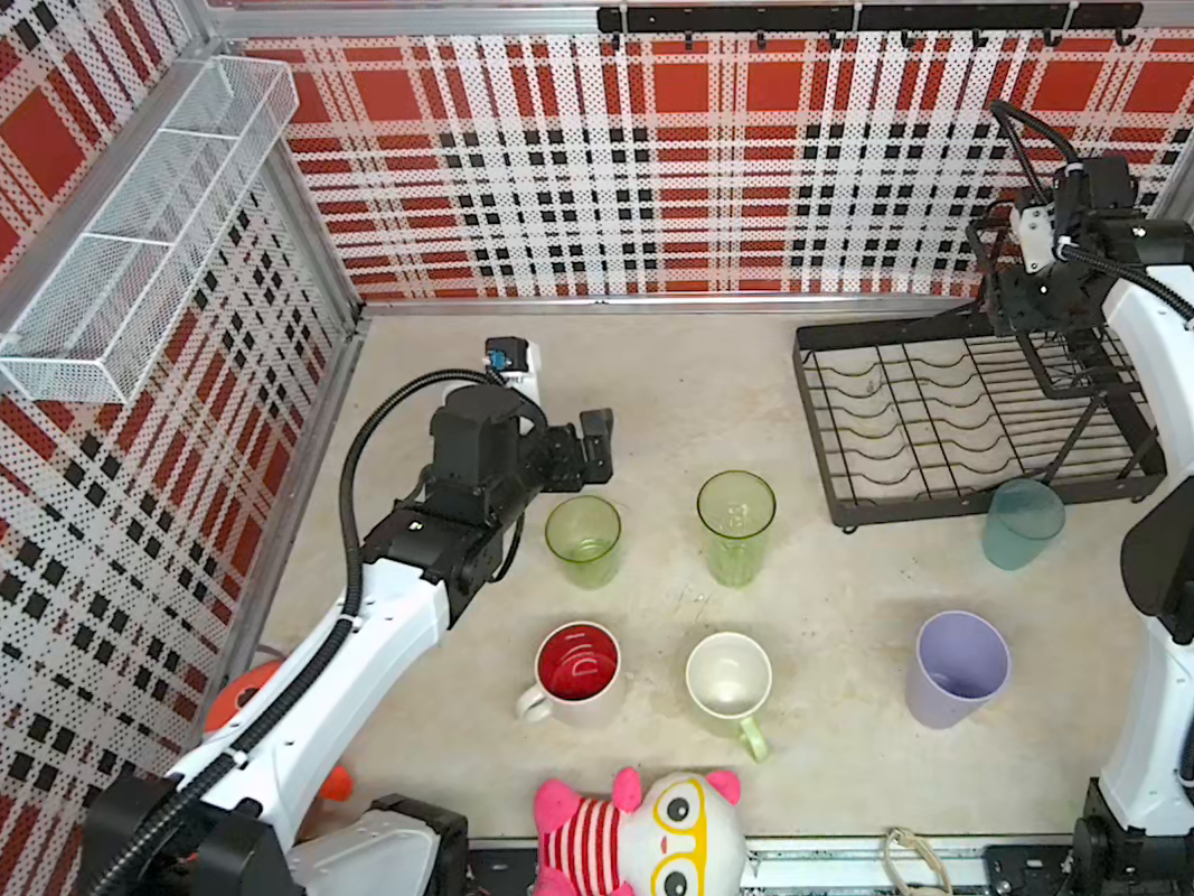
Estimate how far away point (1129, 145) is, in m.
1.072
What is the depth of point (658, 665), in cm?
89.1
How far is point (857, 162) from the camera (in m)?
1.110
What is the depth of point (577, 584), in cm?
94.6
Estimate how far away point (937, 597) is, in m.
0.941
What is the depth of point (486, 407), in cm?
62.0
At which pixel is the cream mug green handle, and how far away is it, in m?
(730, 677), 0.871 m
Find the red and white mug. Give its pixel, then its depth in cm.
(576, 662), 86.6 cm
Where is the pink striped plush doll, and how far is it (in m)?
(670, 851), 0.700 m
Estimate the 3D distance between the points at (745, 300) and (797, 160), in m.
0.264
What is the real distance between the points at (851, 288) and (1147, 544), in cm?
75.1
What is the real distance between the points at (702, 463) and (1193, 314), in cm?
60.6
